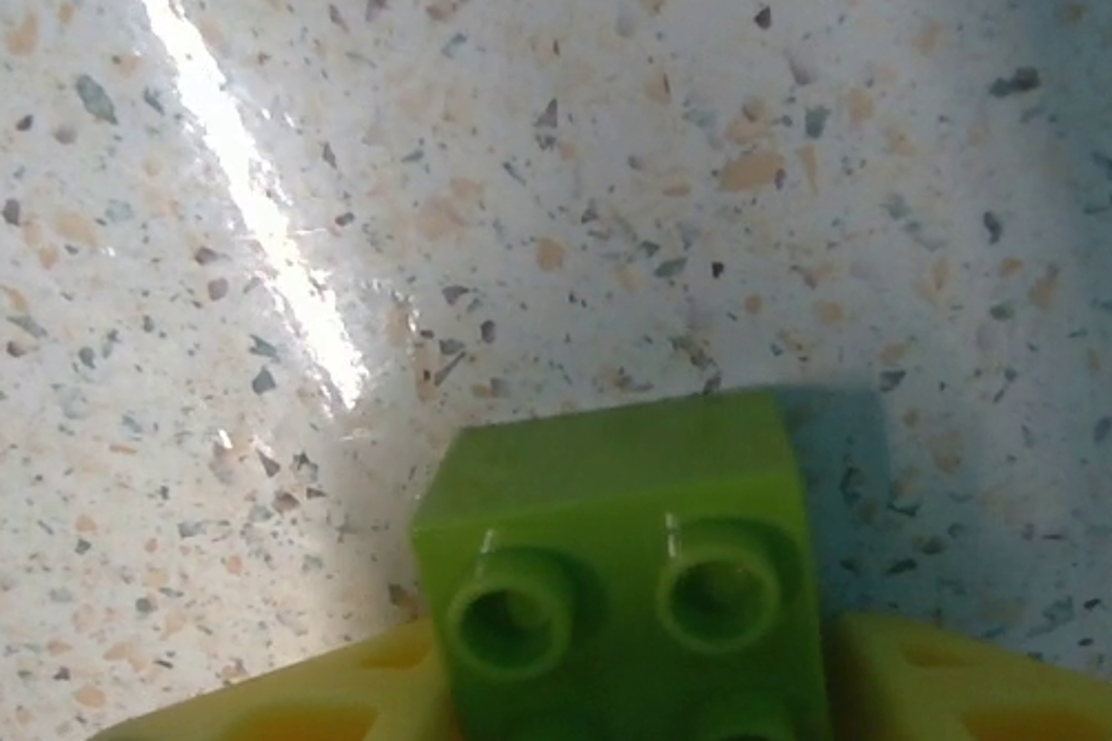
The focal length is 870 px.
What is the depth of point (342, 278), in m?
0.082
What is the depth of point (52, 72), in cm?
7.7
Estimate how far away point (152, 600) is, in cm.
9.2
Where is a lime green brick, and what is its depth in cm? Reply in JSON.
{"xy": [618, 564], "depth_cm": 7.0}
